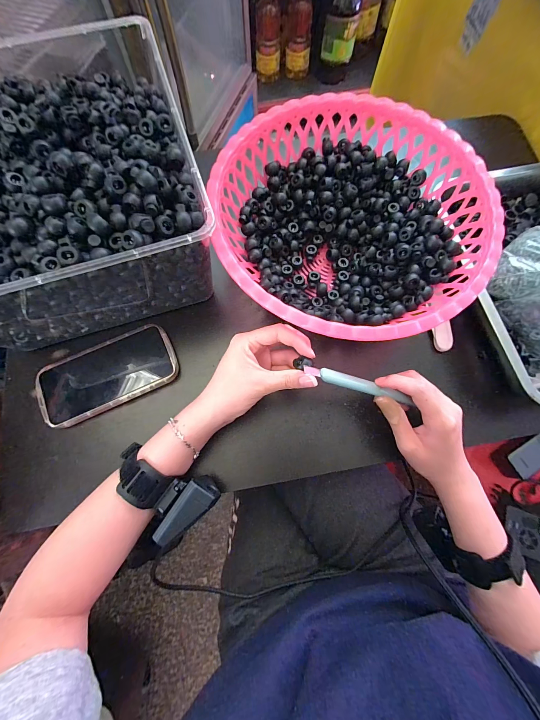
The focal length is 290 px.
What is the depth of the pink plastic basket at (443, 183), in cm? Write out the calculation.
Edges: (212, 212), (504, 212)
Actual size: about 34.9 cm
Apparent size = 504 - 212 = 292 px
Depth = focal length * actual size / apparent size = 290 * 34.9 / 292 = 34.7 cm
